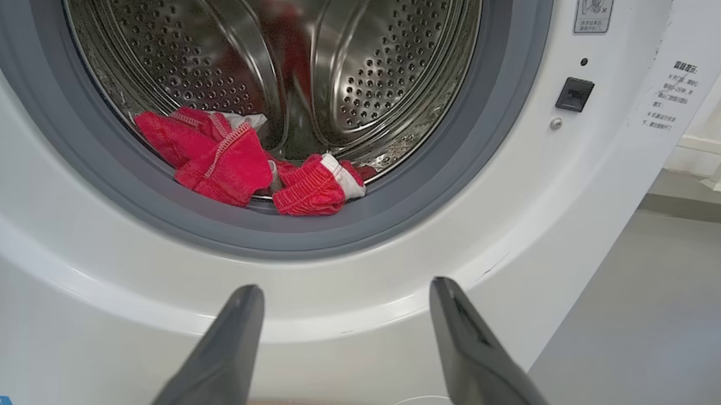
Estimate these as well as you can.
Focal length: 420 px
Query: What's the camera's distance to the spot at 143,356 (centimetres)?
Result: roughly 33.0 centimetres
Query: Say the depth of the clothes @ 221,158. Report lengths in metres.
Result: roughly 0.330 metres
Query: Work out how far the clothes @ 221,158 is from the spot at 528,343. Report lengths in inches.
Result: roughly 13.1 inches
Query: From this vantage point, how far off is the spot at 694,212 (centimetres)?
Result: roughly 125.2 centimetres
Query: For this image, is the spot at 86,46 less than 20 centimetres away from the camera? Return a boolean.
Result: false
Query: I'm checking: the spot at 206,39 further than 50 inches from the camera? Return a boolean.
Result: false
